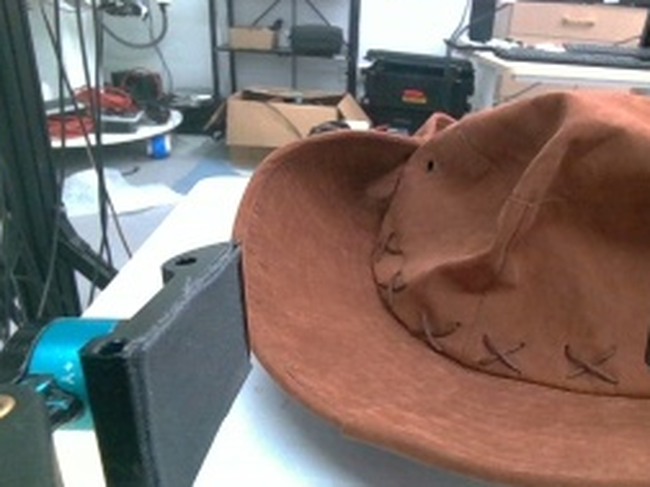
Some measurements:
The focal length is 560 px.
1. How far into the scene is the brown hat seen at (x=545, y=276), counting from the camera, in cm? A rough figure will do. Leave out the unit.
24
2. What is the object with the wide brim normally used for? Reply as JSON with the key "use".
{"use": "worn on the head for shade or style"}
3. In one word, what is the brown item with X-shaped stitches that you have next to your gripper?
Hat
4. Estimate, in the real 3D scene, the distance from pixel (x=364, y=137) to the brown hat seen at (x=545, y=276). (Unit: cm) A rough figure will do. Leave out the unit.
12
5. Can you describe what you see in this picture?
A brown hat with cross-shaped stitching lies on a white surface beside a dark gripper finger, with a cluttered room containing boxes, shelves and cables behind it.
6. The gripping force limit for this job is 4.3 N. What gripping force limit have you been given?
4.3 N
